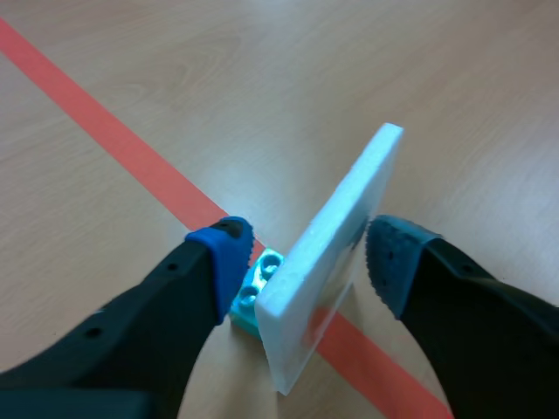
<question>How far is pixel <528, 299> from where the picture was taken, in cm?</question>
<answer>7.4 cm.</answer>
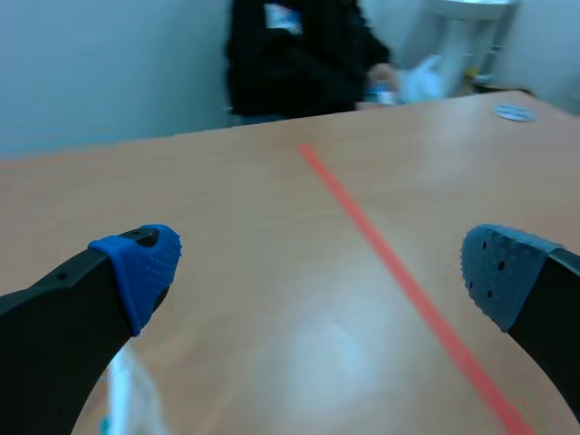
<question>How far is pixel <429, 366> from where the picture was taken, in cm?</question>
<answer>31.0 cm.</answer>
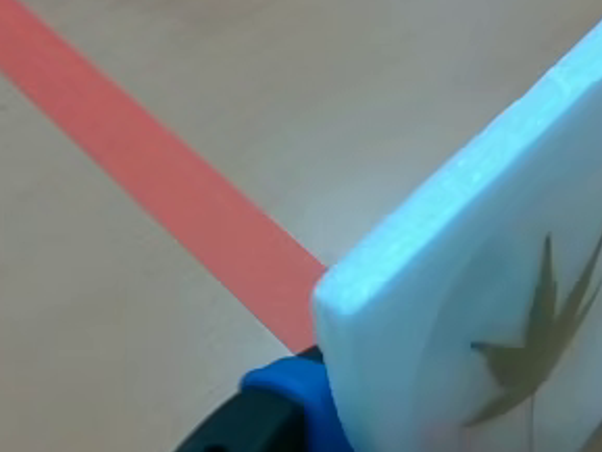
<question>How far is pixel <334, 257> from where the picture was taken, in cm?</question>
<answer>18.5 cm.</answer>
